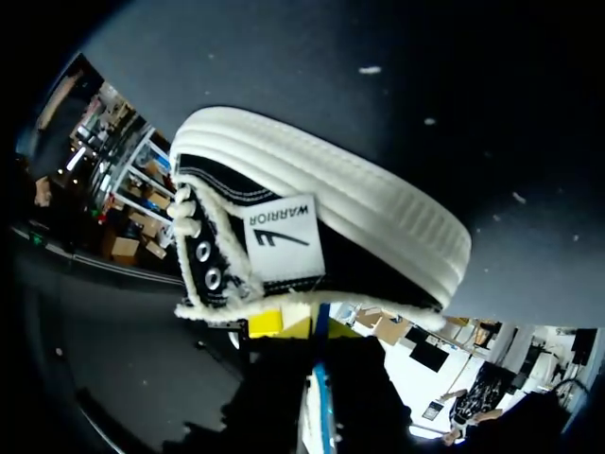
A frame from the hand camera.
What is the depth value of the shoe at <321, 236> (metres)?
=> Roughly 0.083 metres from the viewpoint.
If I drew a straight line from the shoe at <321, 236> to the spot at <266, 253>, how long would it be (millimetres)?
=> About 26 millimetres apart.
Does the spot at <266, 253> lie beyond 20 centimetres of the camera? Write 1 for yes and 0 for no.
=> 0
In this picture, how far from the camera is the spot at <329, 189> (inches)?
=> The camera is 3.2 inches from the spot at <329, 189>.
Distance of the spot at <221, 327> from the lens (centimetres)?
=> About 19.5 centimetres.
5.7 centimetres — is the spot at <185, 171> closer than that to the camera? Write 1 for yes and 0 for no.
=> 0
